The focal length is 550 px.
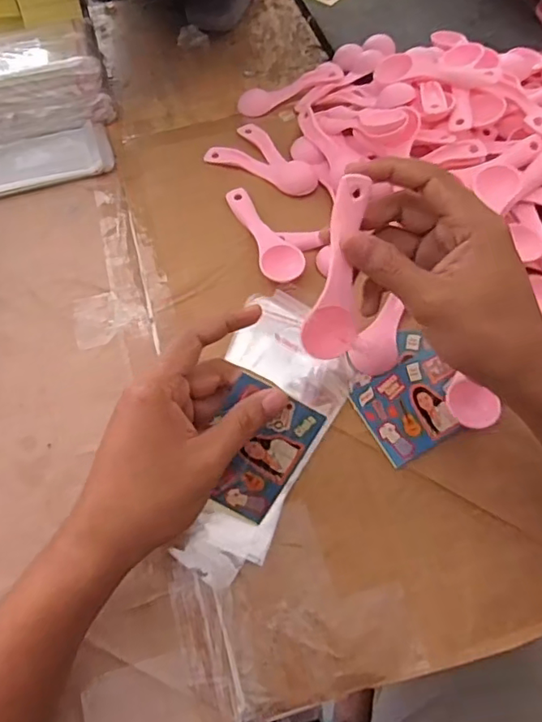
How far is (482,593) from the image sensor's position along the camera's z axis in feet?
1.243

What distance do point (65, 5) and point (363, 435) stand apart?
497mm

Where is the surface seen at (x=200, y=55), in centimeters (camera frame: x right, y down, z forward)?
(-8.1, -35.0, 59.0)

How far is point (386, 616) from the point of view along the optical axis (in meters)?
0.369

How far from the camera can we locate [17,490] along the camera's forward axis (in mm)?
371

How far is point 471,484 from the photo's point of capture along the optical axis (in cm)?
40.0

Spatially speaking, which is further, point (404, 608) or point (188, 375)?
point (404, 608)

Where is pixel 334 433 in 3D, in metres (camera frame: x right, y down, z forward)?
(0.044, 0.050, 0.404)

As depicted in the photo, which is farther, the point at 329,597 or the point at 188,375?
the point at 329,597

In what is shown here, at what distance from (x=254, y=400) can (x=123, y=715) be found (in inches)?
7.64

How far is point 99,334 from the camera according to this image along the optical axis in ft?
1.387

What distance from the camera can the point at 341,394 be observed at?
41.2cm

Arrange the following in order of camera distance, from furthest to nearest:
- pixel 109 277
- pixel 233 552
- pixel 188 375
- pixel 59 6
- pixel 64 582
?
1. pixel 59 6
2. pixel 109 277
3. pixel 233 552
4. pixel 188 375
5. pixel 64 582

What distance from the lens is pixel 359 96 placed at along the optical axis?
1.731ft

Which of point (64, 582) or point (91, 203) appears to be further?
point (91, 203)

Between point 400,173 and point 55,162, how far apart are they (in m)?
0.389

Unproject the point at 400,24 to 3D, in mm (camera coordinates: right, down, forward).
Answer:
(154, -401, 627)

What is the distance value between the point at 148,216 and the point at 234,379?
8.54 inches

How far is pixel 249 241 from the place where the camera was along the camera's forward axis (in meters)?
0.464

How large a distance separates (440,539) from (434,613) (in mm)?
45

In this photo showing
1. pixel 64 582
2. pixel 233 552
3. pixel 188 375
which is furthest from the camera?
pixel 233 552

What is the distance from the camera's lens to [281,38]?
0.613 meters

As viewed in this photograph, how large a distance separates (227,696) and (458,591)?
156 mm
